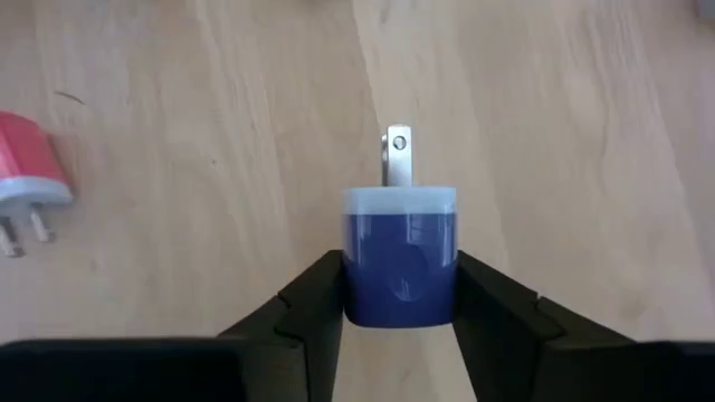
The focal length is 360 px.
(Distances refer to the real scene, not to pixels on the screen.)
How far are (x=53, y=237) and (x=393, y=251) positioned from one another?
0.151m

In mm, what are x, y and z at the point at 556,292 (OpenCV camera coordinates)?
(91, 41, 166)

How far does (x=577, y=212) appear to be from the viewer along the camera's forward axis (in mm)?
171

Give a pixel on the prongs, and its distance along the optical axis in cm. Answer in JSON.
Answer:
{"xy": [398, 156], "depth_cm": 10.7}

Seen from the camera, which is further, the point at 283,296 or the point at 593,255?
the point at 593,255

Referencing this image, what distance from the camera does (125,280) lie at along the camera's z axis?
15.2 centimetres

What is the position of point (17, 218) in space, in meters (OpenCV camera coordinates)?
(-0.143, 0.006, 0.151)

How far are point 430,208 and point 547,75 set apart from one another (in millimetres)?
132

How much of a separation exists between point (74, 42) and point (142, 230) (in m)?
0.090

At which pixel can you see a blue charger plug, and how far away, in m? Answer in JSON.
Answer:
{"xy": [399, 251], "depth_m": 0.088}

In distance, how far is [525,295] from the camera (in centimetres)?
7.5

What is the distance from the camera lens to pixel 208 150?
0.160 m

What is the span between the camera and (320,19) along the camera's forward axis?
0.170 meters

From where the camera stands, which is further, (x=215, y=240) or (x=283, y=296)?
(x=215, y=240)

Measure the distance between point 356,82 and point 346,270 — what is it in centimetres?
10.5

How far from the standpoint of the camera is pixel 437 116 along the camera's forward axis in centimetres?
17.0

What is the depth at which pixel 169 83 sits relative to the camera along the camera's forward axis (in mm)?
162

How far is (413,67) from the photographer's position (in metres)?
0.171

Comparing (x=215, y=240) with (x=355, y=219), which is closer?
(x=355, y=219)
